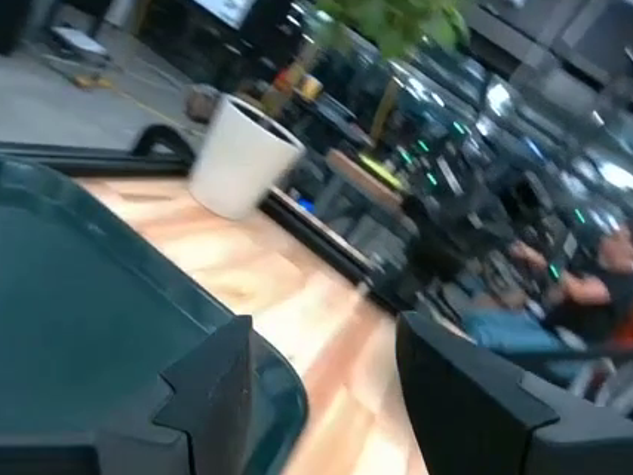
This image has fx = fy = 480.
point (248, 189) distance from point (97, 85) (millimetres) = 3802
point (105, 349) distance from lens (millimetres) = 327
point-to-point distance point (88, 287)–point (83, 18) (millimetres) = 4882
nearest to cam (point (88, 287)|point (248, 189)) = point (88, 287)
